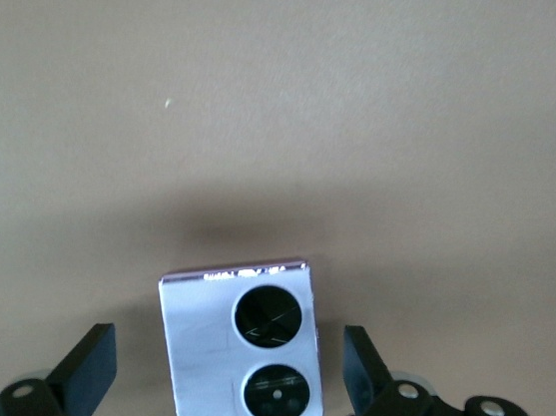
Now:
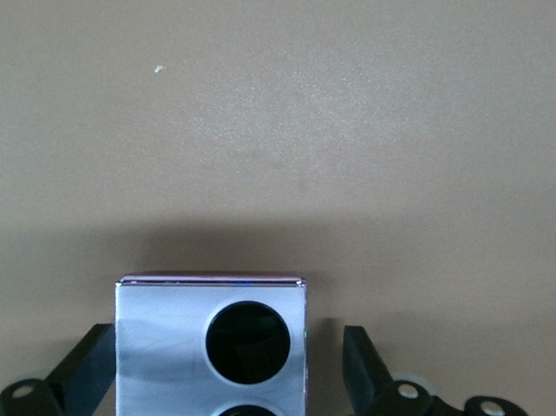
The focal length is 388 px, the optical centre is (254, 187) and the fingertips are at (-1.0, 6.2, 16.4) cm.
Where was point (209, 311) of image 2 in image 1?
[235, 296]
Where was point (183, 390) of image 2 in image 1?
[221, 358]
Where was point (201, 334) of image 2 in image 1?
[230, 314]
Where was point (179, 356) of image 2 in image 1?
[215, 332]
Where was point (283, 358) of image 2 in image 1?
[298, 325]
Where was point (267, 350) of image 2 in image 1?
[284, 321]
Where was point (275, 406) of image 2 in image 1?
[294, 363]
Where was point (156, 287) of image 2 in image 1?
[190, 282]
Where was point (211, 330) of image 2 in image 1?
[238, 310]
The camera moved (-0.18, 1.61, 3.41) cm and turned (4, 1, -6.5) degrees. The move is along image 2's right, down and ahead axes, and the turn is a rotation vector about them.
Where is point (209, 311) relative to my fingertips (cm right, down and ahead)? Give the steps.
Same point in image 1: (235, 296)
Lens distortion: small, but the point shifts too little to triangulate reliably
Depth ≈ 14.7 cm
Right of the camera = (x − centre x) × depth / focal length = (209 − 254) × 14.7 / 388 = -1.7 cm
Down from the camera = (y − centre y) × depth / focal length = (311 − 187) × 14.7 / 388 = 4.7 cm
From the fingertips = (right, down, depth) − fingertips = (-1.7, 4.7, 14.7) − (-1.0, 6.2, 16.4) = (-0.7, -1.5, -1.7) cm
If I closed now, would that point be between the fingertips? maybe
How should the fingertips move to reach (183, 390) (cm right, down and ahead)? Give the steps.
Same point in image 1: (221, 358)
Lens distortion: small
With the camera's turn undone = (221, 358) rotated by (-4, -1, 6.5) degrees = (192, 386)
Shift in x = 192 − 183 = 9 px, too small to triangulate
Depth ≈ 14.6 cm
Right of the camera = (x − centre x) × depth / focal length = (183 − 254) × 14.6 / 388 = -2.7 cm
Down from the camera = (y − centre y) × depth / focal length = (390 − 187) × 14.6 / 388 = 7.6 cm
From the fingertips = (right, down, depth) − fingertips = (-2.7, 7.6, 14.6) − (-1.0, 6.2, 16.4) = (-1.7, 1.4, -1.8) cm
If I closed now, would that point be between the fingertips? maybe
